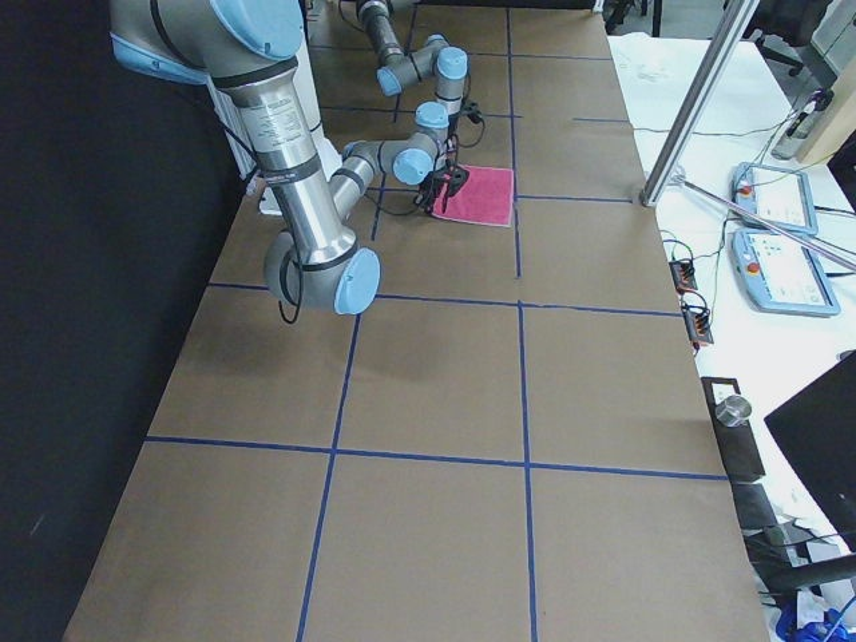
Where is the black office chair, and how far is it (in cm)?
(795, 22), 296.4 cm
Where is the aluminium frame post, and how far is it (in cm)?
(734, 20), 101.7 cm
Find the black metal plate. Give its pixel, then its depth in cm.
(738, 447), 106.3 cm
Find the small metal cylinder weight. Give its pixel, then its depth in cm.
(736, 409), 108.7 cm
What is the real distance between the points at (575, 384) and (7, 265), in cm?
106.6
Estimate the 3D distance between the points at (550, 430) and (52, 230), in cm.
100.5
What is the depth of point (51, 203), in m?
0.823
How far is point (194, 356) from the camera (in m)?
1.149
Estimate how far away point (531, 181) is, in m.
1.500
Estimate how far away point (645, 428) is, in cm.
104.9
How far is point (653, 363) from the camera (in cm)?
114.0
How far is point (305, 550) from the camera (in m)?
0.915
